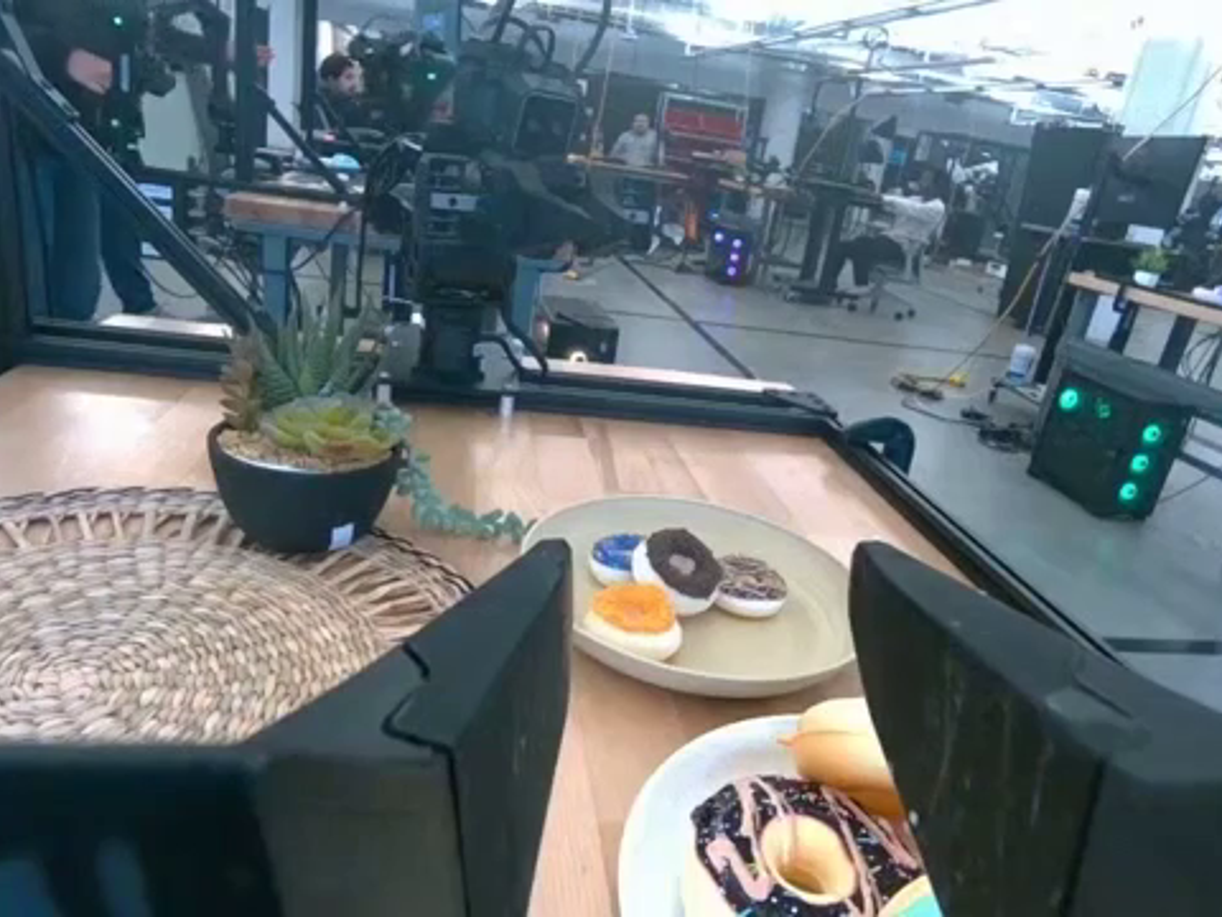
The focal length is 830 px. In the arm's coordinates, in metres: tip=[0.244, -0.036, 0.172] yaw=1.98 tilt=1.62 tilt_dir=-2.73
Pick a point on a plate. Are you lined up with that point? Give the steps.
Plate: pixel (734, 752)
Where the gripper would land if it went straight down: below the picture
Offset right in the picture ~ 0.063 m
Offset up in the picture ~ 0.188 m
Picture right, in the arm's axes = (cos(yaw), sin(yaw)) = (cos(1.98), sin(1.98)) = (-0.398, 0.917)
Picture up, in the arm's axes = (-sin(yaw), cos(yaw)) = (-0.917, -0.398)
Move = offset right * picture right + offset up * picture up = 0.063 * (-0.398, 0.917) + 0.188 * (-0.917, -0.398) = (-0.197, -0.017) m
New position = tip + move = (0.244, -0.036) + (-0.197, -0.017) = (0.047, -0.053) m
Distance to move = sqrt((-0.197)**2 + (-0.017)**2) = 0.198 m
Lined up (within 0.02 m)? 0.198 >= 0.02, so no
